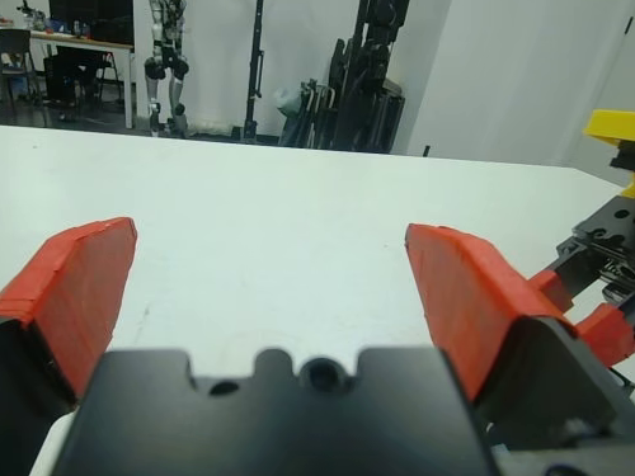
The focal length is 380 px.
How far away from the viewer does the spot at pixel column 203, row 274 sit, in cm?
29.4
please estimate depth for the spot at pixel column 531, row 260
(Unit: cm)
40.9
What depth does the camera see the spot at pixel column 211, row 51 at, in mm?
3409
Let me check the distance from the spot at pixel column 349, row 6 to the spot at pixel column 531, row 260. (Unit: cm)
355.2
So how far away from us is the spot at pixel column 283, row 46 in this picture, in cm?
347.1
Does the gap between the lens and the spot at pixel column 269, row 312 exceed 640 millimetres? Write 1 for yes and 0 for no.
0
